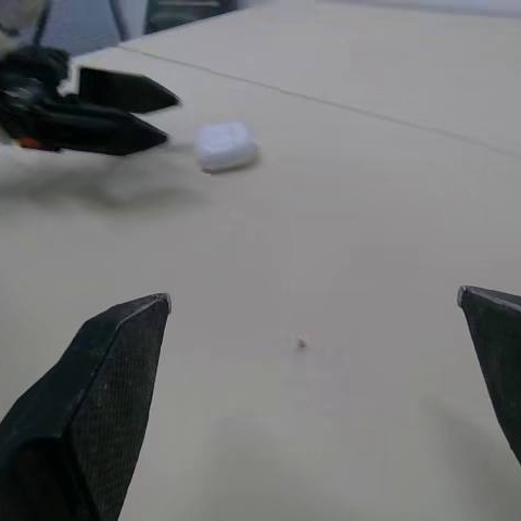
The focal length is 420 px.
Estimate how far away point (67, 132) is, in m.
0.264
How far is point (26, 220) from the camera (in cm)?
28.8
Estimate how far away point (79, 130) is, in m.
0.263
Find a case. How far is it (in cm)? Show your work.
Pixel: (226, 145)
Opposite edges: (195, 152), (253, 141)
Span in pixels = sqrt((253 - 195)^2 + (152 - 141)^2) = 59 px
Actual span ≈ 4.4 cm
Depth = focal length * actual span / span in pixels = 420 * 4.4 / 59 = 31.3 cm
